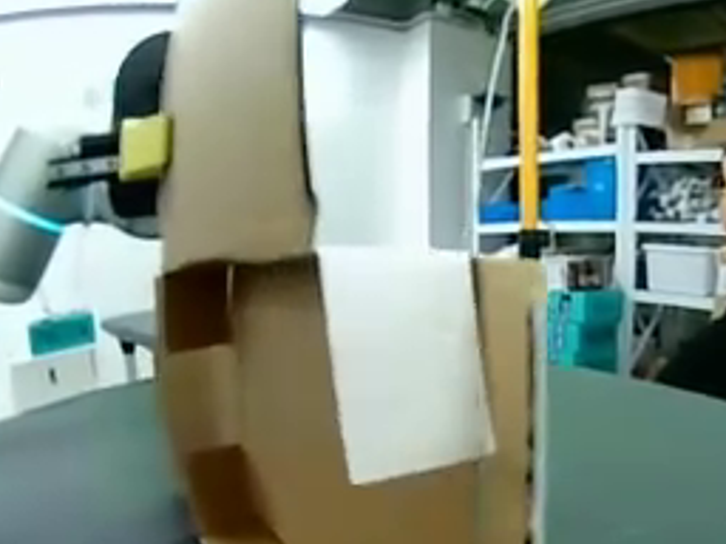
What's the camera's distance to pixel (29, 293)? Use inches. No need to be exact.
20 inches.
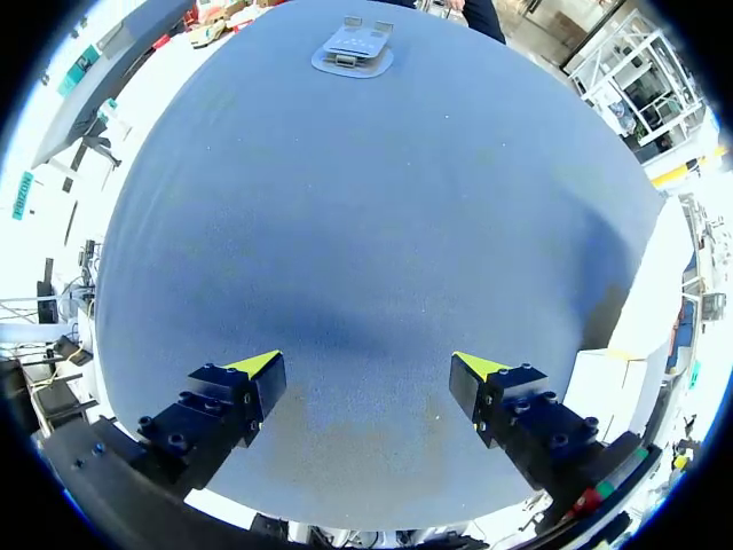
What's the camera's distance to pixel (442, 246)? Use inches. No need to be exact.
7 inches.
